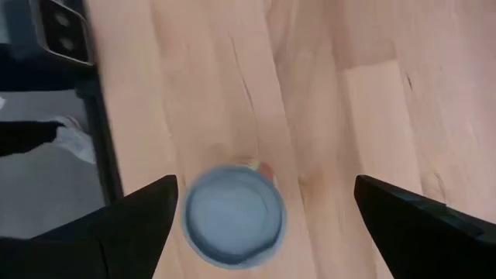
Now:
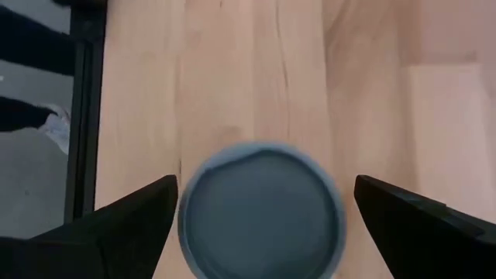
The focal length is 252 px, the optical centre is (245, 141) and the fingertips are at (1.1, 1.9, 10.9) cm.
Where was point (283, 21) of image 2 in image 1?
[239, 52]
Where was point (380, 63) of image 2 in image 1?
[321, 71]
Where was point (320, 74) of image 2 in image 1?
[276, 90]
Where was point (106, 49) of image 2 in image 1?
[106, 95]
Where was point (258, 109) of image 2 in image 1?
[233, 127]
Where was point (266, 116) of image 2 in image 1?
[240, 131]
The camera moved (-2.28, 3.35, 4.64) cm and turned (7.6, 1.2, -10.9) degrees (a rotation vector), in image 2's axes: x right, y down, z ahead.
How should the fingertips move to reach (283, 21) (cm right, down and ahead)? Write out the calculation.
Match in image 1: (239, 52)
Lens distortion: small
Corrected for the turn = (239, 52) rotated by (-7.6, -1.2, 10.9) degrees = (247, 88)
Parallax in y = 88 - 21 = 67 px
Pixels from centre = 88 - 141 = -53 px
Depth = (focal length · move down - pixels from centre · move ahead) / parallax = (252 · 3.35 - (-53) · 4.64) / 67 = (844.2 - (-245.92)) / 67 = 1090.12 / 67 = 16.3 cm
Right of the camera = (x - centre x) · depth / focal length = (283 - 245) · 16.3 / 252 = 2.5 cm
Down from the camera = (y - centre y) · depth / focal length = (21 - 141) · 16.3 / 252 = -7.8 cm
From the fingertips = (right, down, depth) - fingertips = (2.5, -7.8, 16.3) - (1.1, 1.9, 10.9) = (1.4, -9.7, 5.4) cm
Between the fingers? no
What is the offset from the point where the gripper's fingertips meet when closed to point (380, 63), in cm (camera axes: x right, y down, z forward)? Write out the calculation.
Match in image 1: (321, 71)
Lens distortion: small
Corrected for the turn = (321, 71) rotated by (-7.6, -1.2, 10.9) degrees = (322, 121)
Parallax in x = 322 - 380 = -58 px
Pixels from centre = 322 - 245 = 77 px
Depth = (focal length · move right - pixels from centre · move ahead) / parallax = (252 · (-2.28) - 77 · 4.64) / (-58) = (-574.56 - 357.28) / (-58) = -931.84 / (-58) = 16.1 cm
Right of the camera = (x - centre x) · depth / focal length = (380 - 245) · 16.1 / 252 = 8.6 cm
Down from the camera = (y - centre y) · depth / focal length = (63 - 141) · 16.1 / 252 = -5.0 cm
From the fingertips = (right, down, depth) - fingertips = (8.6, -5.0, 16.1) - (1.1, 1.9, 10.9) = (7.5, -6.9, 5.2) cm
Between the fingers? no
